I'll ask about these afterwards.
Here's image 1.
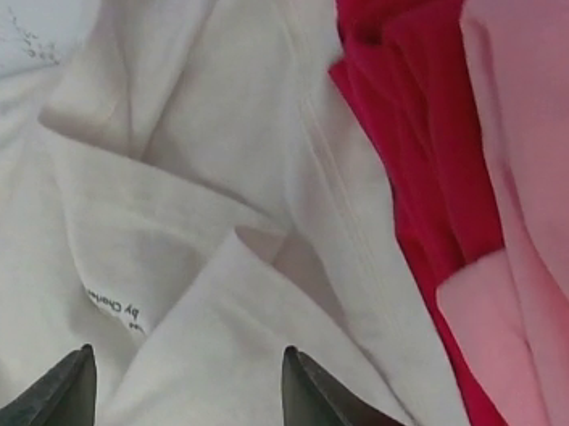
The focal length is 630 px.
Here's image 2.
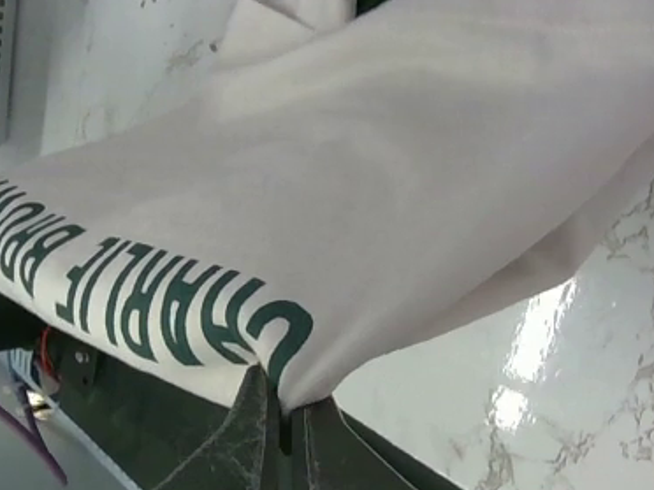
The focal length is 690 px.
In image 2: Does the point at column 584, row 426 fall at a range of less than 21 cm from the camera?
No.
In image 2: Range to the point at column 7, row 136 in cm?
59.4 cm.
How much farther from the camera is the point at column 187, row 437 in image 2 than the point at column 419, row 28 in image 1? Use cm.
24.9 cm.
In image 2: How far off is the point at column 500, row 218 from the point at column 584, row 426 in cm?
14.6 cm.
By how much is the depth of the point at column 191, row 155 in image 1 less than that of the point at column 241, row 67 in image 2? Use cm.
6.7 cm.
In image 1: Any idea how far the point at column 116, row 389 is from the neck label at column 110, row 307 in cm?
4.3 cm.
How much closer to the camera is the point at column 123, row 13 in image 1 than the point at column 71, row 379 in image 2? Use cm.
25.7 cm.
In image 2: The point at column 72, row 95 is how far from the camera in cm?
52.5 cm.
